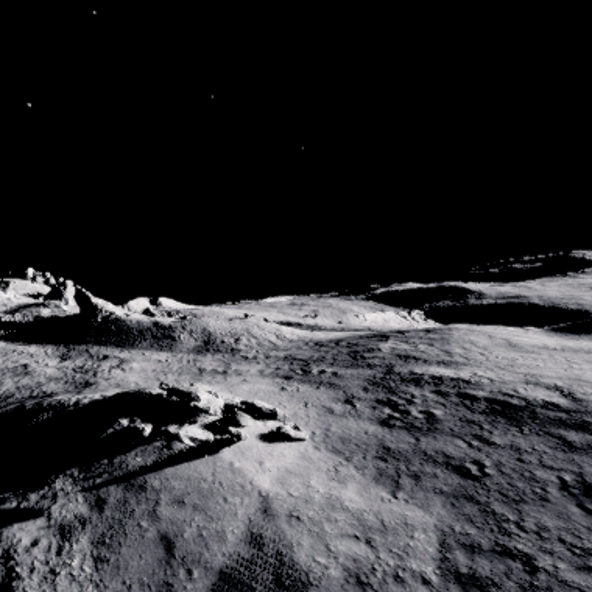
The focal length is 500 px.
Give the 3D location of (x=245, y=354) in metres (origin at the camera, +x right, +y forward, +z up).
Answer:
(-3.92, 37.24, -4.68)

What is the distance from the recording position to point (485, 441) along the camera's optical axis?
14.7 m

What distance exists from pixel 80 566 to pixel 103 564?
464 mm

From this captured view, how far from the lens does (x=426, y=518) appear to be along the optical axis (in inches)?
423

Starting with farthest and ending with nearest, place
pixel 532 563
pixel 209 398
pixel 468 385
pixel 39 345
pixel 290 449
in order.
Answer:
1. pixel 39 345
2. pixel 468 385
3. pixel 209 398
4. pixel 290 449
5. pixel 532 563

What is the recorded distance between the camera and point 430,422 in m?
16.6

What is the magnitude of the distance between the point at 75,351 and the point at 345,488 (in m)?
34.5

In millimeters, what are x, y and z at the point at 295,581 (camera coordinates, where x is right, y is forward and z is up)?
(-5, 8627, -5333)

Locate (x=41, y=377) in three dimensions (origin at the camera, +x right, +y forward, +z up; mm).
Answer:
(-16941, 30966, -5539)

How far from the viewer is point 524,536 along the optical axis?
32.5 ft

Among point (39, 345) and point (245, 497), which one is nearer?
point (245, 497)

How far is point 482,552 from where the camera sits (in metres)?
9.46

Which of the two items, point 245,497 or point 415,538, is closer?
point 415,538

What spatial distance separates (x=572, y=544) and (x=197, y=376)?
71.1 ft

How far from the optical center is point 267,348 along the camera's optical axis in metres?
40.3

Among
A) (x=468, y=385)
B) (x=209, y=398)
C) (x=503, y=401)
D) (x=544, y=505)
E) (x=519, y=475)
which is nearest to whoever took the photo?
(x=544, y=505)

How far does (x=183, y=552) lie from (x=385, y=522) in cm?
440

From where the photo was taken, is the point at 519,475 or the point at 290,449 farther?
the point at 290,449

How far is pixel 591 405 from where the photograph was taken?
17550 mm

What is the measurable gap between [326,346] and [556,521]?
86.5 feet

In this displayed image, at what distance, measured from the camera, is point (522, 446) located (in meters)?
14.2

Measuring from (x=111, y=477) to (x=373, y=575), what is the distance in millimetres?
7201

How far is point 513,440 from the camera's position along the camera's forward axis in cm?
1470
